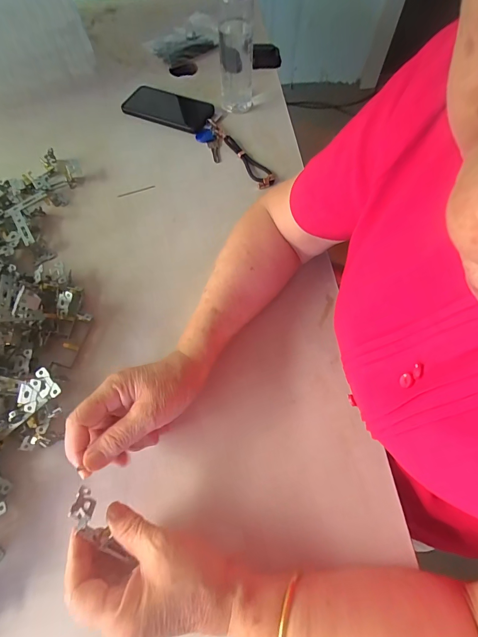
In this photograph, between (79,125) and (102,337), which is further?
(79,125)

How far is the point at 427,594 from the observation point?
0.268 metres

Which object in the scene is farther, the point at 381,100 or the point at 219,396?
the point at 219,396

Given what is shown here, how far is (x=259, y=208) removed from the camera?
1.318 ft

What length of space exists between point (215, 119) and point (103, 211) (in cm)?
28.2

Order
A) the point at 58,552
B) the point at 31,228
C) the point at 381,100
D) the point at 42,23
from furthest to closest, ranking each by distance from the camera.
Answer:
1. the point at 42,23
2. the point at 31,228
3. the point at 58,552
4. the point at 381,100

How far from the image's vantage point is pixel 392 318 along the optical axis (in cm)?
26.7

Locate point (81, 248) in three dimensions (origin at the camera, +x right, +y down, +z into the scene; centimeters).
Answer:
(-23.2, -10.3, 47.7)

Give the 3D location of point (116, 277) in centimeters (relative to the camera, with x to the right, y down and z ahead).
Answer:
(-17.3, -5.8, 45.9)

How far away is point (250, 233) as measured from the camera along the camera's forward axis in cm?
39.0

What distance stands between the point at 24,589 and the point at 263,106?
78.2 centimetres

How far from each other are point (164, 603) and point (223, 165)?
56.9 centimetres

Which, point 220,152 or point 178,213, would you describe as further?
point 220,152

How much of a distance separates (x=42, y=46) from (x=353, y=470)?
86.8 centimetres

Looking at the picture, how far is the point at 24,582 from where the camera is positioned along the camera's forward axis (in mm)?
309

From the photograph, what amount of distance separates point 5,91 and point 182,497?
743 mm

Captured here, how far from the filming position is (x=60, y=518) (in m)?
0.331

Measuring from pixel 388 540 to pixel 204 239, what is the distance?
1.417 ft

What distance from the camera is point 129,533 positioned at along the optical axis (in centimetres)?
26.9

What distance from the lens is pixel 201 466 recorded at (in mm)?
348

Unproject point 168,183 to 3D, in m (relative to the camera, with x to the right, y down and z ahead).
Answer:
(-0.117, -0.223, 0.539)

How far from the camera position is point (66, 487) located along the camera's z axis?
13.47 inches

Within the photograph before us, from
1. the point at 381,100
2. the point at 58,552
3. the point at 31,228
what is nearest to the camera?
the point at 381,100
